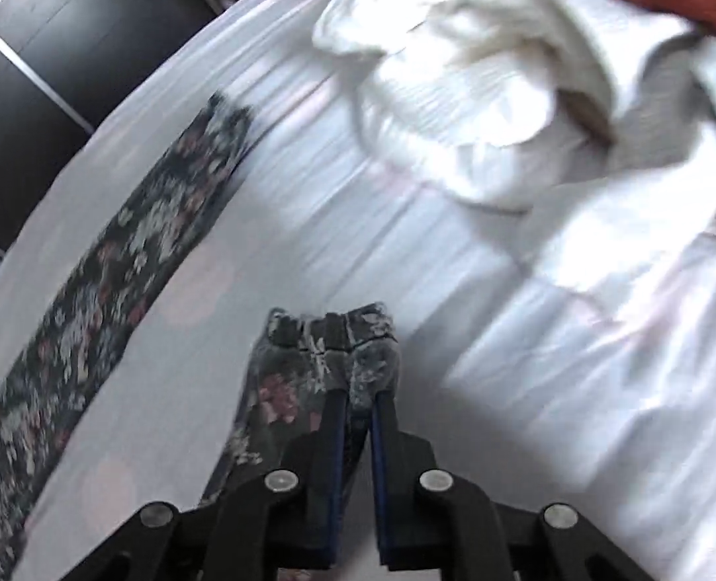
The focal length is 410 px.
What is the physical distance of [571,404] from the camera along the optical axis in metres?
0.161

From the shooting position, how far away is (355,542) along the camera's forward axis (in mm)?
167

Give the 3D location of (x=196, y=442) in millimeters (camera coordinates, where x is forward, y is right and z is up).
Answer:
(230, -102, -95)

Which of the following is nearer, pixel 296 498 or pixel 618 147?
pixel 296 498

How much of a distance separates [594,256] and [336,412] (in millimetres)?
137

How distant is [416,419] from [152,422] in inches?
7.36

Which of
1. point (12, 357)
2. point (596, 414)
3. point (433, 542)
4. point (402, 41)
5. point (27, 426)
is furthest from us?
point (12, 357)

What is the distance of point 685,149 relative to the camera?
0.384 feet

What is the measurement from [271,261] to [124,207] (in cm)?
24.9

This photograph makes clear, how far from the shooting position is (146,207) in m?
0.372

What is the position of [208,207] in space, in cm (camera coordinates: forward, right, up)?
(32.2, -12.6, 6.9)

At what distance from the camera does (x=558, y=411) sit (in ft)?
0.531

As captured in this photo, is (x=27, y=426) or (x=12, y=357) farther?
(x=12, y=357)

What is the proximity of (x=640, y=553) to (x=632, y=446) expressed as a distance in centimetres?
5.1

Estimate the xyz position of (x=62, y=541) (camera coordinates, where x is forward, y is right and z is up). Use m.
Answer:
(0.237, -0.263, -0.222)

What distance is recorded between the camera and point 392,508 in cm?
7.3

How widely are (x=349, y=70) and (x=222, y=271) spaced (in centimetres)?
22.2

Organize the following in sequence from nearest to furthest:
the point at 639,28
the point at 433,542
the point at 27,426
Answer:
the point at 433,542 → the point at 639,28 → the point at 27,426

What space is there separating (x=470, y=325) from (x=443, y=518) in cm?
13.7

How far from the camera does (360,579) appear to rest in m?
0.158

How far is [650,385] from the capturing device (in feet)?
0.487

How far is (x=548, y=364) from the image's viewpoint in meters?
0.173

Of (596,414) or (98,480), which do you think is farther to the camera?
(98,480)
